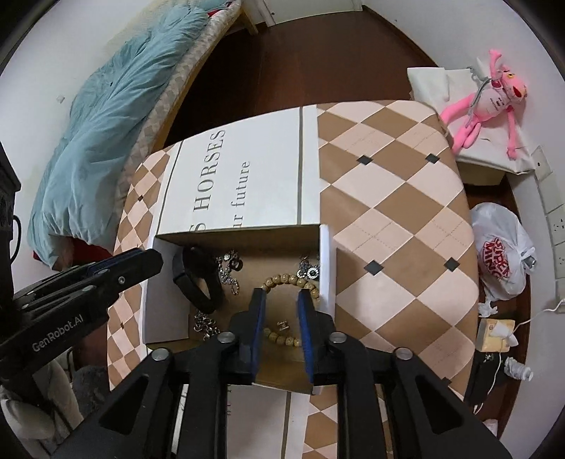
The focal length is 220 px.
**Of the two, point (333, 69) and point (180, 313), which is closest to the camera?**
Looks like point (180, 313).

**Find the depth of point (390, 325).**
That's 172 millimetres.

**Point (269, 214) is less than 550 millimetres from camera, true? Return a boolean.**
True

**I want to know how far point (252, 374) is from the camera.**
It's 66 millimetres away.

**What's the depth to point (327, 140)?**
I'd say 245 millimetres.

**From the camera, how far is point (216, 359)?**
The camera is 66 millimetres from point (216, 359).

